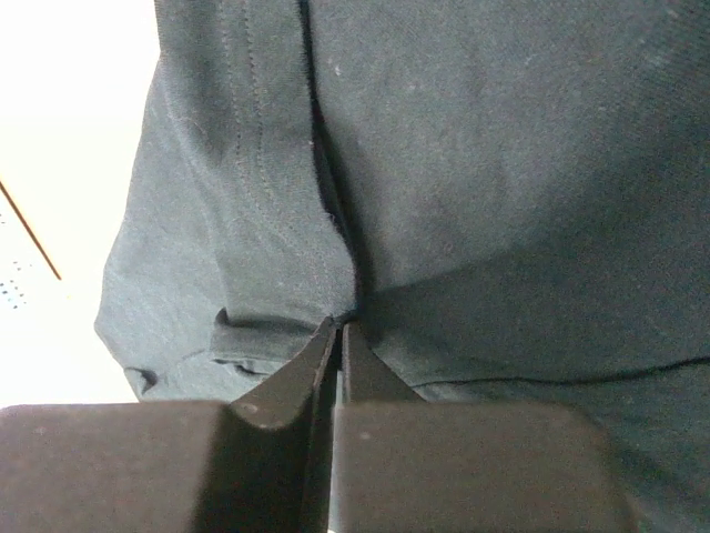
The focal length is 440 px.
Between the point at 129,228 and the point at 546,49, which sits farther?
the point at 129,228

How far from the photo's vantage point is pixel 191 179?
0.614 feet

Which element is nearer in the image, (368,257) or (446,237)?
(446,237)

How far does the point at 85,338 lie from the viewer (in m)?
0.600

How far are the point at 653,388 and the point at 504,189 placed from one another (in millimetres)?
53

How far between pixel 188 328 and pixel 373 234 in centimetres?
20.7

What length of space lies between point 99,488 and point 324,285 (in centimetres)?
12.0

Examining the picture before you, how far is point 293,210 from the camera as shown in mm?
139

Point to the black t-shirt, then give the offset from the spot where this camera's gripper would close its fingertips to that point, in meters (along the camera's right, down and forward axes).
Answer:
(499,166), offset (0.036, -0.041, -0.056)

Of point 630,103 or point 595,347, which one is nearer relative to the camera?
point 630,103

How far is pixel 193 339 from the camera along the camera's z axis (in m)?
0.297

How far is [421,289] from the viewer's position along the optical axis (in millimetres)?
127

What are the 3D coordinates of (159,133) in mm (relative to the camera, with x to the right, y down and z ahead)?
(-84, -58, 185)

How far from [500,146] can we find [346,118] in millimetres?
45

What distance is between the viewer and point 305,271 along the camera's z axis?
151 mm

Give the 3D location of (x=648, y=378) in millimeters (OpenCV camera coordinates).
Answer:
(62, 23, 93)

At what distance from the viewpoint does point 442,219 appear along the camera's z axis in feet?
0.360

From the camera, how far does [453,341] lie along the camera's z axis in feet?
0.422
